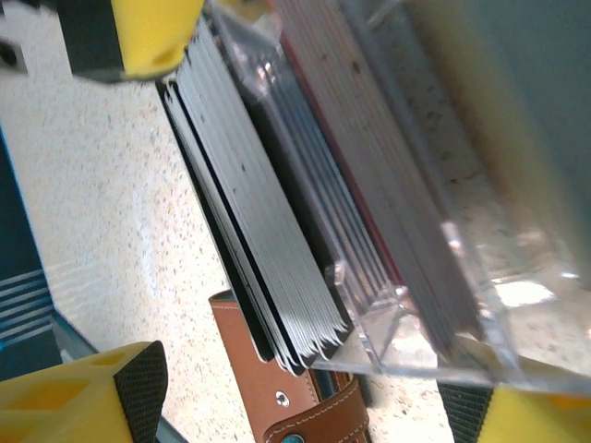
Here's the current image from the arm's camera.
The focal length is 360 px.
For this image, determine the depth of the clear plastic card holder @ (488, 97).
10.0 cm
